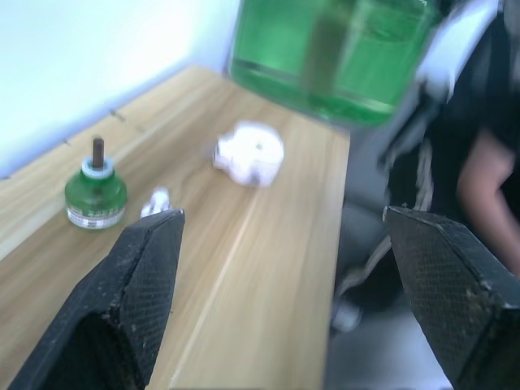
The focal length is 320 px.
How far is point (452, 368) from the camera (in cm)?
6.7
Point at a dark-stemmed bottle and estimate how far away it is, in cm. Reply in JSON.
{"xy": [95, 196], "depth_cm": 23.3}
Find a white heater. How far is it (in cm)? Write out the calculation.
Position in the image: (250, 152)
Edges: (218, 140), (280, 165)
Apparent size = sqrt((280 - 218)^2 + (165 - 140)^2) = 67 px
Physical size: about 7.3 cm
Distance from the camera = focal length * physical size / apparent size = 320 * 7.3 / 67 = 34.9 cm
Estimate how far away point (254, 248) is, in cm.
30.8
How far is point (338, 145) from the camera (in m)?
0.503
